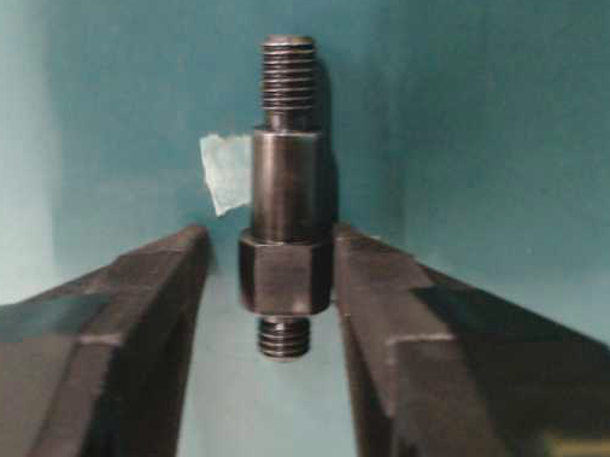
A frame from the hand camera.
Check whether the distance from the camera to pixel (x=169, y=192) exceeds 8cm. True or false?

True.

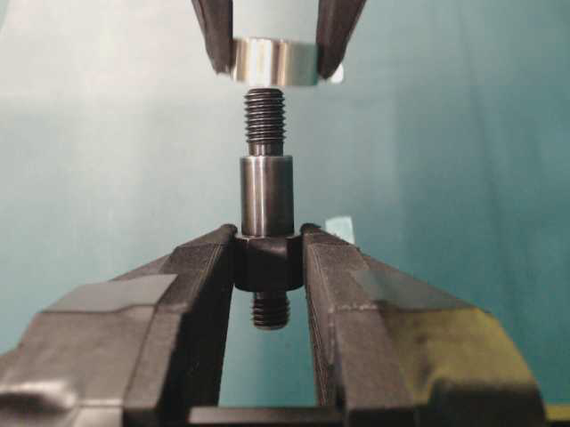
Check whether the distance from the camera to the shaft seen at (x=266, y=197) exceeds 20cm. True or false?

False.

